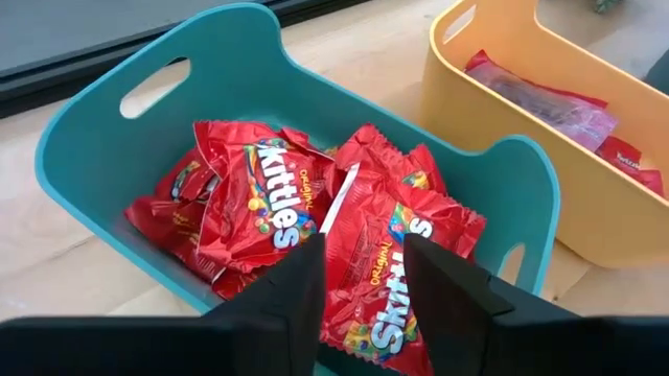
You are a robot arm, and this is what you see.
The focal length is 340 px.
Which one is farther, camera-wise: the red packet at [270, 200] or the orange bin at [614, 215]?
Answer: The farther one is the orange bin.
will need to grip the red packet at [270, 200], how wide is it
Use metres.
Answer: Around 0.054 m across.
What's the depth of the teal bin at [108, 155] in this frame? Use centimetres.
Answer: Roughly 16.3 cm from the viewpoint.
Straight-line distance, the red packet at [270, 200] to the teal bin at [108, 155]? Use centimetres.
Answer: Close to 8.5 cm.
